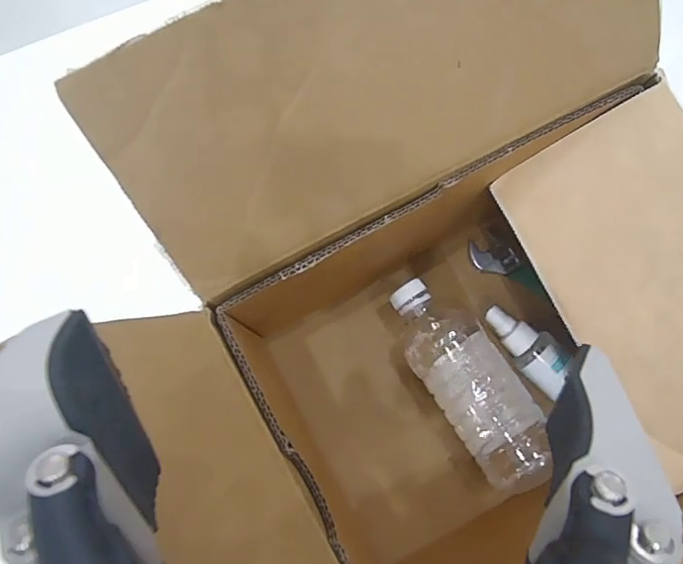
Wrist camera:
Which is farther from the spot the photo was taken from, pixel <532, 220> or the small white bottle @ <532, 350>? The small white bottle @ <532, 350> is the farther one.
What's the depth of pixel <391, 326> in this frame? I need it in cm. Estimated at 41.4 centimeters.
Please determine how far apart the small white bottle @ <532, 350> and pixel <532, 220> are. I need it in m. Close to 0.115 meters.
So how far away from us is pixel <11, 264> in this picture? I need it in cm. Approximately 42.3 centimeters.
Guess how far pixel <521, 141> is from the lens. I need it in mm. Roughly 279 millimeters from the viewpoint.
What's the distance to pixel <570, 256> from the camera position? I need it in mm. About 299 millimeters.
